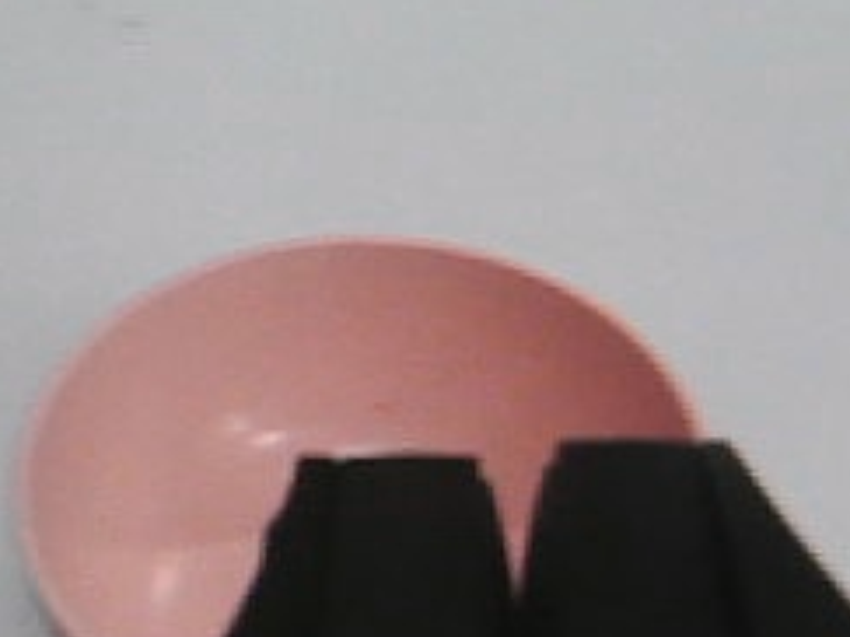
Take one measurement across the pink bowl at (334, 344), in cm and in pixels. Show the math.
True size ≈ 13.1 cm
Edge pixels: (28, 555), (604, 310)
Size in pixels = √((604 − 28)² + (555 − 310)²) = 626 px
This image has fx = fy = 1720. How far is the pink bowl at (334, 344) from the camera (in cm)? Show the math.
Distance from the camera = focal length × true size ÷ size in pixels = 1720 × 13.1 ÷ 626 = 36.0 cm
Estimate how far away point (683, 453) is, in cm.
10.9
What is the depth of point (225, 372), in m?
0.378
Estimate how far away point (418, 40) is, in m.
0.576
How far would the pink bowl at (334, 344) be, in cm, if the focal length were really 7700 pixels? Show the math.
Distance from the camera = focal length × true size ÷ size in pixels = 7700 × 13.1 ÷ 626 = 161.1 cm
